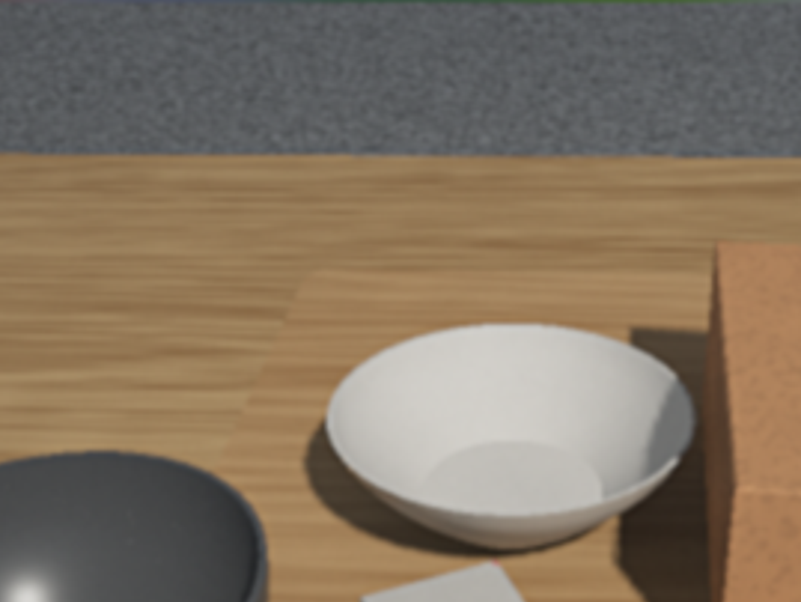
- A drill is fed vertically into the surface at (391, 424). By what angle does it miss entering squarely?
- 47 deg
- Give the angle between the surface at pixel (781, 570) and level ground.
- 90 deg
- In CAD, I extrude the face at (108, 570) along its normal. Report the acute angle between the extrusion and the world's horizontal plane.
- 37 deg
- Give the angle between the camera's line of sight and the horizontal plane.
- 26 deg
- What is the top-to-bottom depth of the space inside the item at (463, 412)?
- 0.03 m
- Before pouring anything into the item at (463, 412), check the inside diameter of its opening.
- 0.11 m
